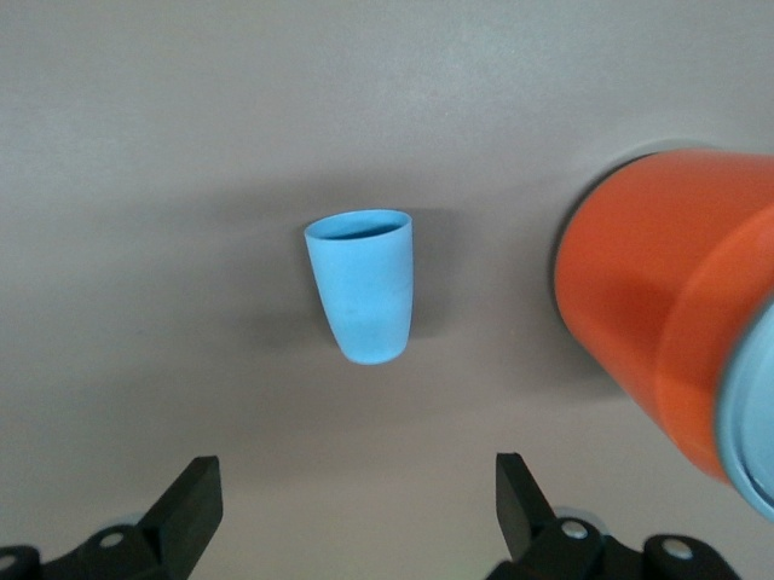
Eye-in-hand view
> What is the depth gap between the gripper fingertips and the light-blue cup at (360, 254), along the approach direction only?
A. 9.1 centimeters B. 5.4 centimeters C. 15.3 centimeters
C
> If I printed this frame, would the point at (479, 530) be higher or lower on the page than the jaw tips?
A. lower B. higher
A
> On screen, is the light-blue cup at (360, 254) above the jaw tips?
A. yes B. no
A
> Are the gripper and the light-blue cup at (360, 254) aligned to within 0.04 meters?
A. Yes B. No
B
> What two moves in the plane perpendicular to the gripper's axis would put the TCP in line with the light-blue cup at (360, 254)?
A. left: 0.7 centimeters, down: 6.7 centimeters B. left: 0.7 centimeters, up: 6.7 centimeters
B
